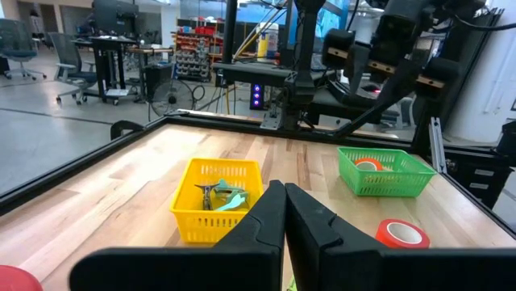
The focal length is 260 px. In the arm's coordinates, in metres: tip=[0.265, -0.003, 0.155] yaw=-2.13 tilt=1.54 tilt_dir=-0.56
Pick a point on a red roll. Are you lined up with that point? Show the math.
Red roll: at (398, 234)
Going straight down, the gripper lands: below the image
Error right in the image ≈ 0.201 m
Error up in the image ≈ 0.204 m
Image right, in the arm's axes = (cos(yaw), sin(yaw)) = (cos(-2.13), sin(-2.13)) = (-0.531, -0.848)
Image up, in the arm's axes = (-sin(yaw), cos(yaw)) = (0.848, -0.531)
Move = error right × image right + error up × image up = 0.201 × (-0.531, -0.848) + 0.204 × (0.848, -0.531) = (0.066, -0.279) m
New position = tip + move = (0.265, -0.003) + (0.066, -0.279) = (0.331, -0.282) m
Length of the move = √(0.066² + (-0.279)²) = 0.287 m
Lined up (within 0.02 m)? 0.287 ≥ 0.02, so no
